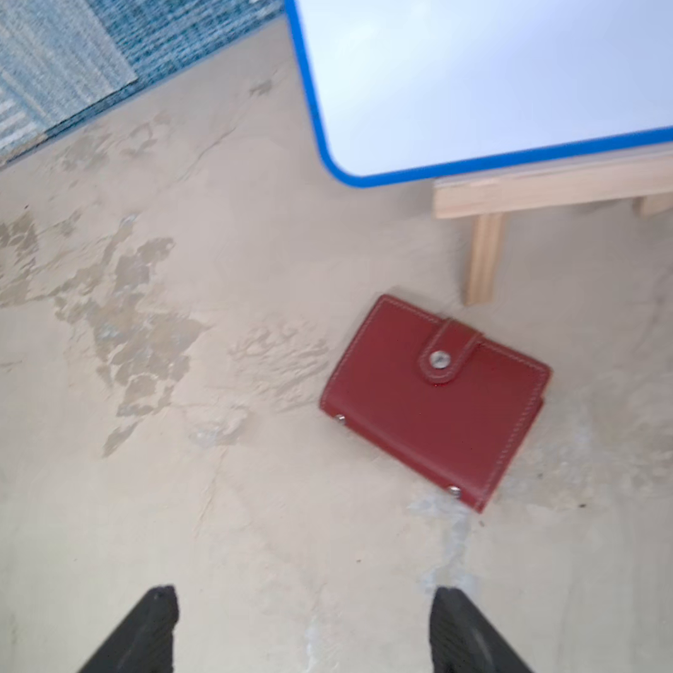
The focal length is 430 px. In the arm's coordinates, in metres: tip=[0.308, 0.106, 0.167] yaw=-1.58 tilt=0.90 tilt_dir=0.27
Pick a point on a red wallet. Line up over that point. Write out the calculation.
Red wallet: at (429, 388)
Where the gripper would land: (399, 585)
Gap right in the picture: about 0.027 m
Gap up in the picture: about 0.095 m
Picture right, in the arm's axes = (cos(yaw), sin(yaw)) = (cos(-1.58), sin(-1.58)) = (-0.009, -1.000)
Picture up, in the arm's axes = (-sin(yaw), cos(yaw)) = (1.000, -0.009)
Move = gap right * picture right + gap up * picture up = 0.027 * (-0.009, -1.000) + 0.095 * (1.000, -0.009) = (0.095, -0.028) m
Goal = tip + move = (0.308, 0.106) + (0.095, -0.028) = (0.403, 0.078) m
Distance to move = sqrt(0.095^2 + (-0.028)^2) = 0.099 m
Lined up before moving (within 0.02 m)? 0.099 >= 0.02, so no
